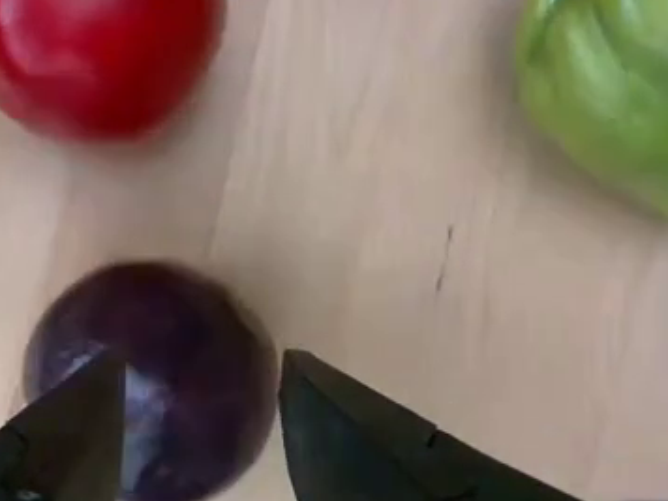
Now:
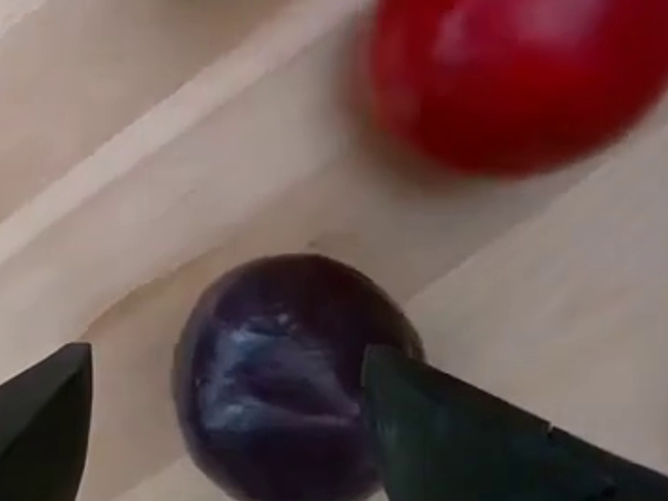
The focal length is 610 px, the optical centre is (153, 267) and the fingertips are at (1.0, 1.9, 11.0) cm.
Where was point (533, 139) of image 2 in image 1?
[160, 74]
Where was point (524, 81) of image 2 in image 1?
[108, 44]
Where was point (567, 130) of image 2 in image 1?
[177, 49]
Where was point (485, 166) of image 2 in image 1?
[152, 116]
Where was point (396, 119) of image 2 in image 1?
[62, 131]
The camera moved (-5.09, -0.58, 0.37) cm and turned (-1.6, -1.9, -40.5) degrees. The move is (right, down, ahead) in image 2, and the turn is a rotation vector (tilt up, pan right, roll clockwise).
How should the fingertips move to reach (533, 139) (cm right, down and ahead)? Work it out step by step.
Same point in image 1: (160, 74)
Lens distortion: small
Corrected for the turn = (160, 74) rotated by (1.6, 1.9, 40.5) degrees = (310, 114)
Parallax in x = 310 - 533 = -223 px
Pixels from centre = 310 - 153 = 157 px
Depth = (focal length * move right - pixels from centre * move ahead) / parallax = (610 * (-5.09) - 157 * 0.37) / (-223) = (-3104.9 - 58.09) / (-223) = -3162.99 / (-223) = 14.2 cm
Right of the camera: about 9.0 cm
Down from the camera: about -3.0 cm
Offset = (right, down, depth) - fingertips = (9.0, -3.0, 14.2) - (1.0, 1.9, 11.0) = (8.0, -4.9, 3.2) cm
Between the fingers? no
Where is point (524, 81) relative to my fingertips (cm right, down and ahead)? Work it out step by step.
Same point in image 1: (108, 44)
Lens distortion: small
Corrected for the turn = (108, 44) rotated by (1.6, 1.9, 40.5) degrees = (290, 57)
Parallax in x = 290 - 524 = -234 px
Pixels from centre = 290 - 153 = 137 px
Depth = (focal length * move right - pixels from centre * move ahead) / parallax = (610 * (-5.09) - 137 * 0.37) / (-234) = (-3104.9 - 50.69) / (-234) = -3155.59 / (-234) = 13.5 cm
Right of the camera = (x - centre x) * depth / focal length = (524 - 153) * 13.5 / 610 = 8.2 cm
Down from the camera = (y - centre y) * depth / focal length = (81 - 267) * 13.5 / 610 = -4.1 cm
Offset = (right, down, depth) - fingertips = (8.2, -4.1, 13.5) - (1.0, 1.9, 11.0) = (7.2, -6.0, 2.5) cm
Between the fingers? no
